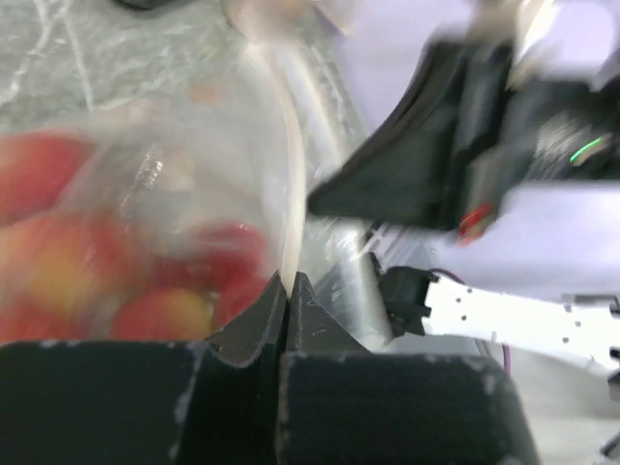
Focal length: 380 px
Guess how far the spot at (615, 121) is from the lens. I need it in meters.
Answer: Its depth is about 0.183 m.
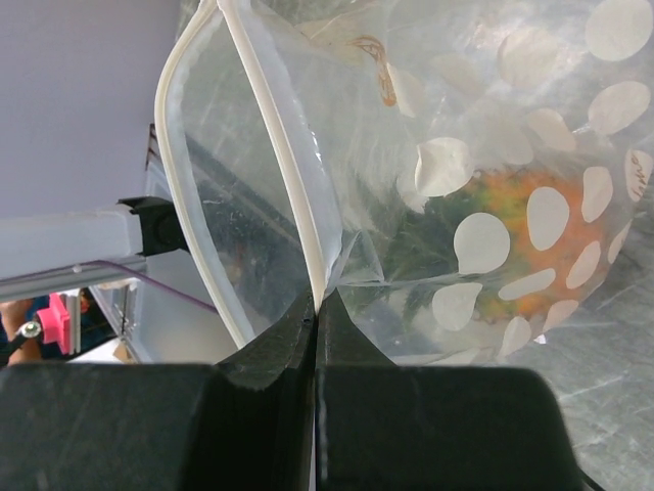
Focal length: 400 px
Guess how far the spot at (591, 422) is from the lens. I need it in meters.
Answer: Its depth is about 0.306 m.
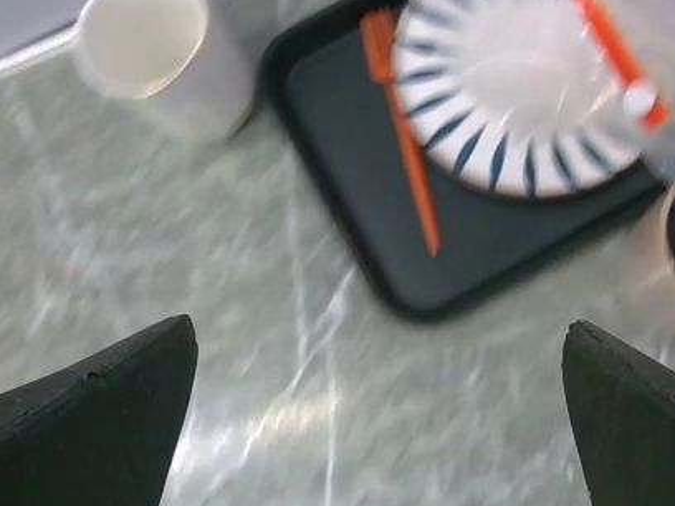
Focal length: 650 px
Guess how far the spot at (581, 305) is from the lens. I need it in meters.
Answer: Its depth is about 0.414 m.
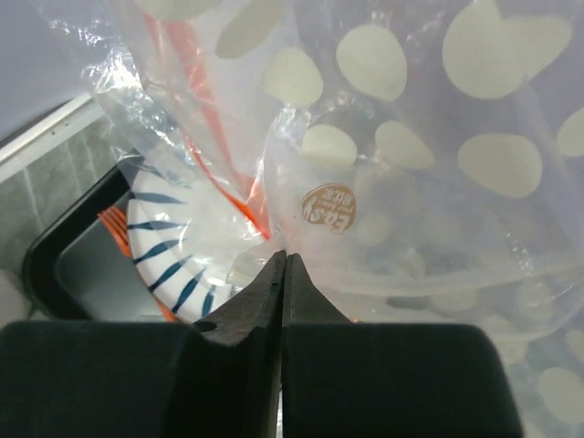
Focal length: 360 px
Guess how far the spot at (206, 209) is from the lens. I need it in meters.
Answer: Its depth is about 0.320 m.
